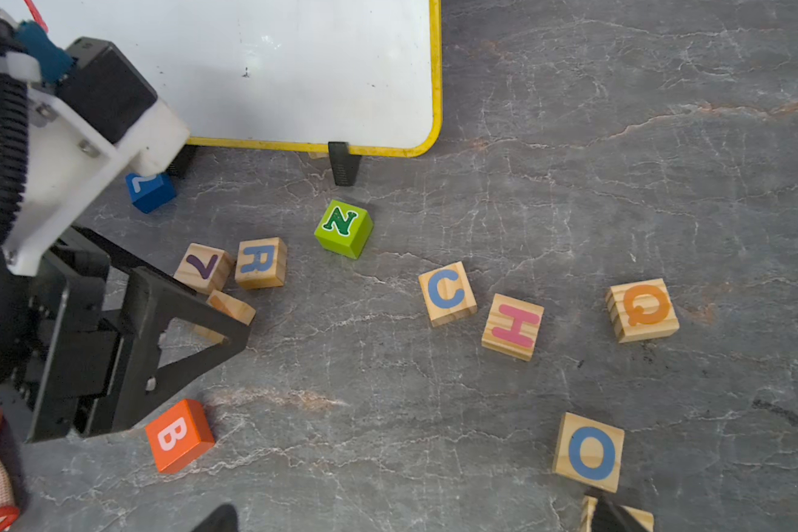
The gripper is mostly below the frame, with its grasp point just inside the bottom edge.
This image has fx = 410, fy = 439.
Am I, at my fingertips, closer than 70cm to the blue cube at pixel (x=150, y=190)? Yes.
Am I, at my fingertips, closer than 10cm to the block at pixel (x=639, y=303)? No.
